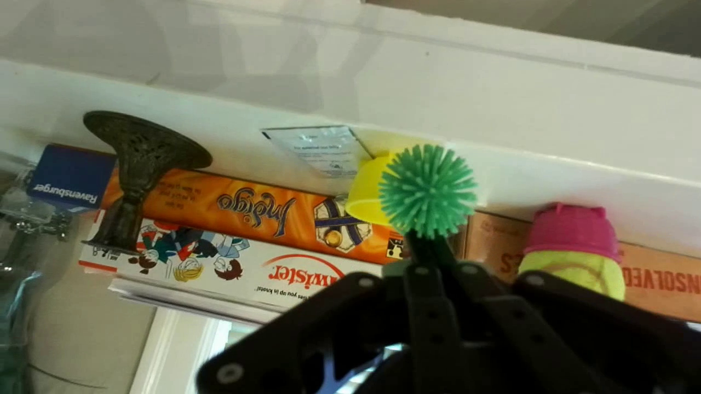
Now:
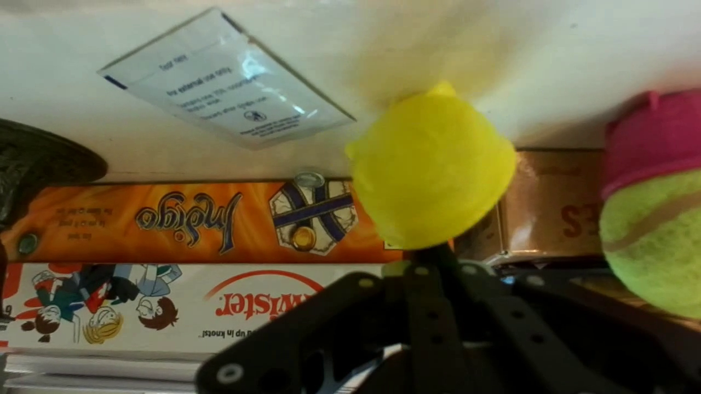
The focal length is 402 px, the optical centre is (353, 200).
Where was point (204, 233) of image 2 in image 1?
[265, 221]
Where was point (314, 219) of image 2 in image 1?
[343, 226]
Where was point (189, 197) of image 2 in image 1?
[258, 194]
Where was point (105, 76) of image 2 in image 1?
[262, 132]
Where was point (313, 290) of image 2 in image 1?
[336, 274]
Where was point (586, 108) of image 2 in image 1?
[525, 201]
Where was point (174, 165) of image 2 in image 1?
[257, 172]
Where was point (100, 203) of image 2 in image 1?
[192, 184]
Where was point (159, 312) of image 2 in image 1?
[229, 268]
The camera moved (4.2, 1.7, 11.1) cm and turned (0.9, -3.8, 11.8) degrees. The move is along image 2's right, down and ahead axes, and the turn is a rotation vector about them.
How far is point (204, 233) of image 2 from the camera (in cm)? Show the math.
Match in image 1: (265, 221)
Lens distortion: small
Without the rotation = (265, 221) rotated by (-0.9, 3.8, -11.8) degrees = (299, 242)
Shift in x = 299 - 204 = 95 px
Pixels from centre = 299 - 353 = -54 px
Depth = (focal length * move right - pixels from centre * move ahead) / shift = (402 * 4.2 - (-54) * 11.1) / 95 = (1688.4 - (-599.4)) / 95 = 2287.8 / 95 = 24.1 cm
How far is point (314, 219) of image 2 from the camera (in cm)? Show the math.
Match in image 1: (343, 226)
Lens distortion: small
Without the rotation = (343, 226) rotated by (-0.9, 3.8, -11.8) degrees = (376, 231)
Shift in x = 376 - 314 = 62 px
Pixels from centre = 376 - 353 = 23 px
Depth = (focal length * move right - pixels from centre * move ahead) / shift = (402 * 4.2 - 23 * 11.1) / 62 = (1688.4 - 255.3) / 62 = 1433.1 / 62 = 23.1 cm
